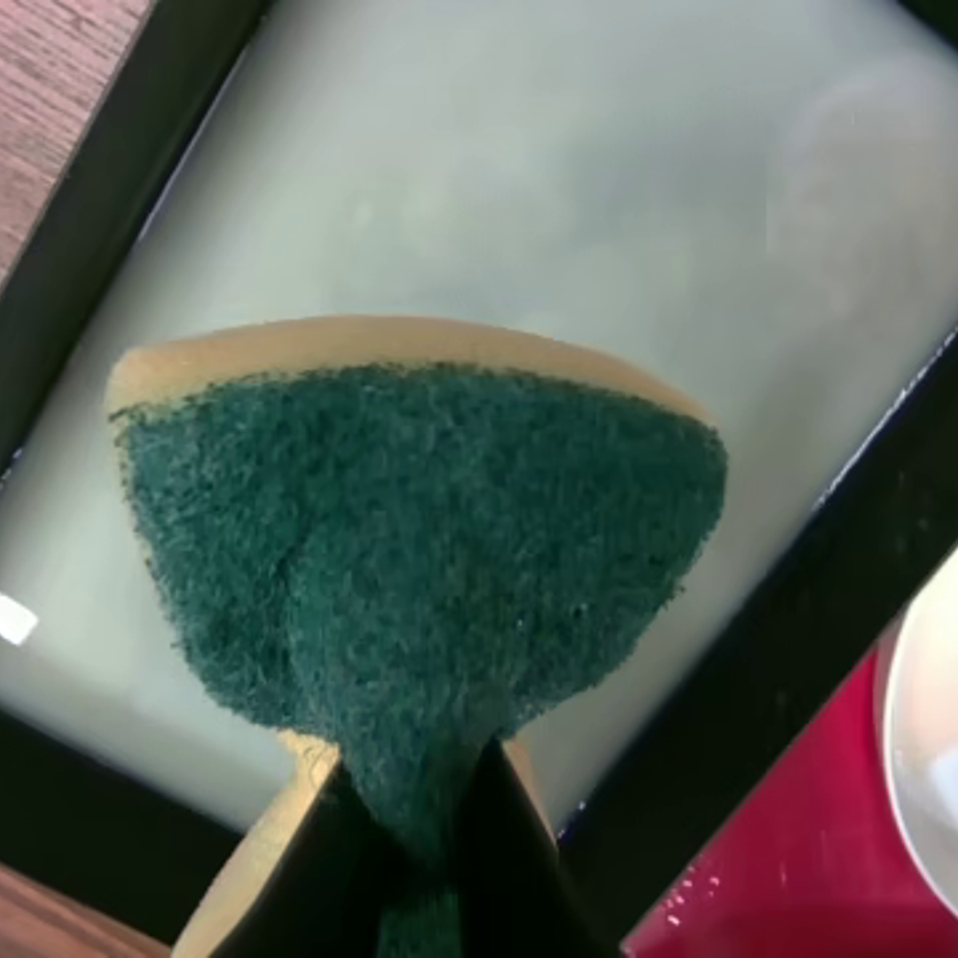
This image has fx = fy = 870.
Question: Using the camera on the wrist, should the hand be nudged up or down to point right at the green scouring sponge at x=421, y=488?
Answer: It's up.

